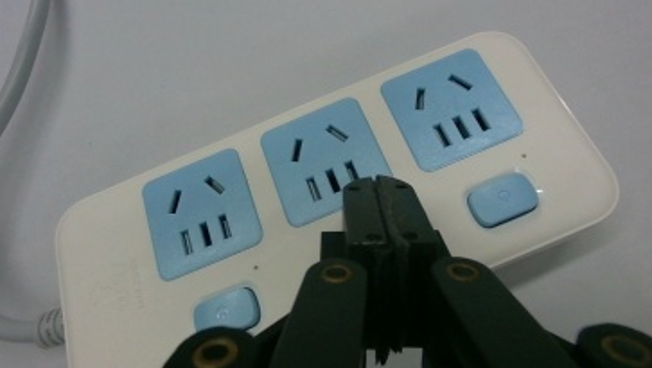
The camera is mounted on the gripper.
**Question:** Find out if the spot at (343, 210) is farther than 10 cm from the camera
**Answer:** no

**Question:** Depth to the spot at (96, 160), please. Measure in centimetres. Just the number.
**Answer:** 17.2

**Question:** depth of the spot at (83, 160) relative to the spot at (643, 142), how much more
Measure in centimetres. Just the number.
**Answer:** 4.0

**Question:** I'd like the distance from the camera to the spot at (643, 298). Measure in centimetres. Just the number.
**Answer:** 11.7

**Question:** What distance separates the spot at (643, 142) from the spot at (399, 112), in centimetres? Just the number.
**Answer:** 9.1

